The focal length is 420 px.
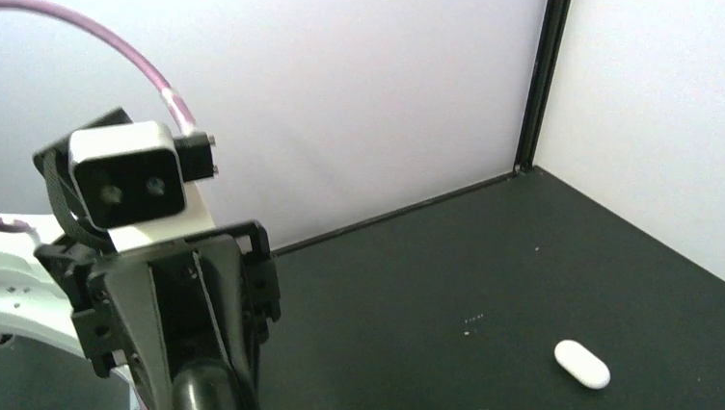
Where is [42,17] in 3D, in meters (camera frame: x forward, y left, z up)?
(0.469, 0.371, 0.217)

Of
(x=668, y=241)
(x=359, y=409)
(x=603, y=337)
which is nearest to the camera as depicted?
(x=359, y=409)

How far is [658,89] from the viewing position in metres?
0.67

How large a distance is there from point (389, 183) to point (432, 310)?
0.31m

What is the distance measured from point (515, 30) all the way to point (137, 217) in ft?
2.58

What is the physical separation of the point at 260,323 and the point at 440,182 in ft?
2.39

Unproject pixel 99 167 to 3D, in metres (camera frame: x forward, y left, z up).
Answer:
(0.165, 0.106, 0.015)

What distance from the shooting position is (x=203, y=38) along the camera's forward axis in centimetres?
56.1

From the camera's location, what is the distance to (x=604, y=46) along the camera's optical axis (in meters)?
0.73

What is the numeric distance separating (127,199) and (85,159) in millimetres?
24

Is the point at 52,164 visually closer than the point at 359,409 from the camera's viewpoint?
Yes

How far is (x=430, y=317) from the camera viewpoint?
1.997ft

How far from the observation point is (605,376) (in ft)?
1.67

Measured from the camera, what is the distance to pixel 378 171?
2.711 feet

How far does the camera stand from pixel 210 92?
605 millimetres

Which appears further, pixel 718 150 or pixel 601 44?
pixel 601 44

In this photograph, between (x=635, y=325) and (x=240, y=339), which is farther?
(x=635, y=325)

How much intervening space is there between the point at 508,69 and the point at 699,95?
314mm

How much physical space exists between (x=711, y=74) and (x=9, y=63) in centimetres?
92.5

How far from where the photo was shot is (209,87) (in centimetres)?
59.9

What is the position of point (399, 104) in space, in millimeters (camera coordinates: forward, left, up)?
(763, -67, 184)

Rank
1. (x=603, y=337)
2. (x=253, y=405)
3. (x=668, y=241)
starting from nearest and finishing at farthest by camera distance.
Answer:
(x=253, y=405)
(x=603, y=337)
(x=668, y=241)

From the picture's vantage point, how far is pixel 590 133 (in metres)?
0.81
